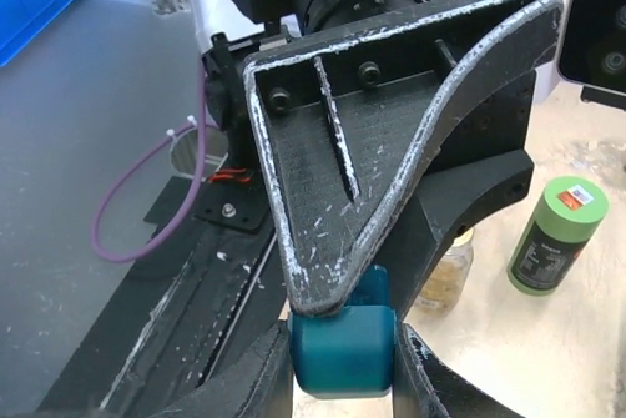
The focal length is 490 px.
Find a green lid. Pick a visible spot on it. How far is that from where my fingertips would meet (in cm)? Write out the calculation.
Where the fingertips would meet: pixel (344, 333), depth ≈ 14.9 cm
Green lid: pixel (573, 205), depth ≈ 37.4 cm
Forward = object depth - fingertip depth = 37.4 - 14.9 = 22.5 cm
Right of the fingertips ≈ 17.3 cm
Down from the fingertips ≈ -7.1 cm
Straight-line distance = sqrt(forward^2 + right^2 + down^2) = sqrt(22.5^2 + 17.3^2 + (-7.1)^2) = 29.3 cm
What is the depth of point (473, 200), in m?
0.193
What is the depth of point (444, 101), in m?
0.139
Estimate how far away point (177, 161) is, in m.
0.536
